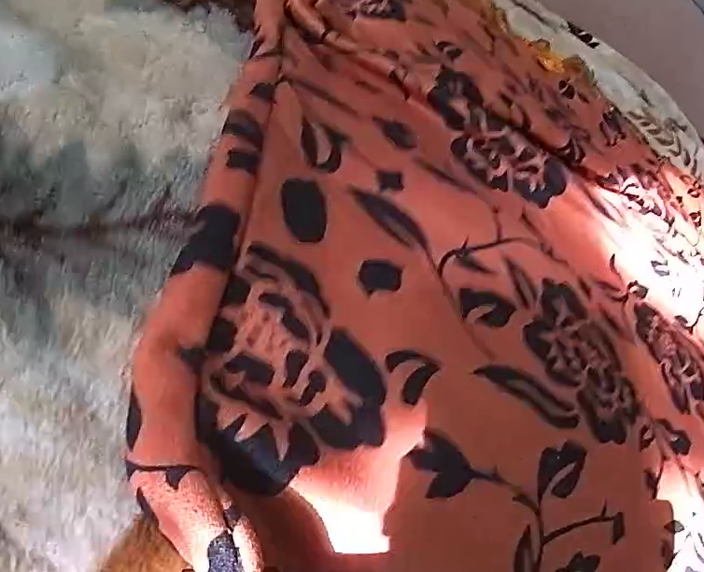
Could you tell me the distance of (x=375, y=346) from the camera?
0.16m

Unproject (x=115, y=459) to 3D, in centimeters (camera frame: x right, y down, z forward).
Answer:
(-5.1, 3.7, 11.2)

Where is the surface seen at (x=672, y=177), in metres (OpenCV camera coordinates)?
(0.308, -0.121, 0.481)

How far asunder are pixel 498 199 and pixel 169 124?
14.4cm

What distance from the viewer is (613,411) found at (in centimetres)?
21.3

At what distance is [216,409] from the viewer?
123 millimetres

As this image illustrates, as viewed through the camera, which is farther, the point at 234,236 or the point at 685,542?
the point at 685,542

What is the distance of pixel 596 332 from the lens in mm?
239

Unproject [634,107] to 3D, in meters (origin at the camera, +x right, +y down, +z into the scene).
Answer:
(0.353, -0.238, 0.626)

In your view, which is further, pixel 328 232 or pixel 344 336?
pixel 328 232

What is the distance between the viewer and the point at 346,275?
0.17 metres

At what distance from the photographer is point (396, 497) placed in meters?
0.14

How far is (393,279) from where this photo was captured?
0.18m

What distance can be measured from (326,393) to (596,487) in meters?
0.11

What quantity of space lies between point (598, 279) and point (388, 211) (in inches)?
5.25

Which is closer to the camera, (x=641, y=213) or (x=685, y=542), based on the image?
(x=685, y=542)

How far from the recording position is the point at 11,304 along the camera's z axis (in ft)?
0.37

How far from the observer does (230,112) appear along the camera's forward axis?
0.611 feet

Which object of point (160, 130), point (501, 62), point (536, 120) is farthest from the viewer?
point (501, 62)

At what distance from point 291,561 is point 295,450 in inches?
1.01

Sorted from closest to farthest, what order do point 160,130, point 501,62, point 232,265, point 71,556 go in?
point 71,556
point 232,265
point 160,130
point 501,62

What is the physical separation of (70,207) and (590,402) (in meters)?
0.19

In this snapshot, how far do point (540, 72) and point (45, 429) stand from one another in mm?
433
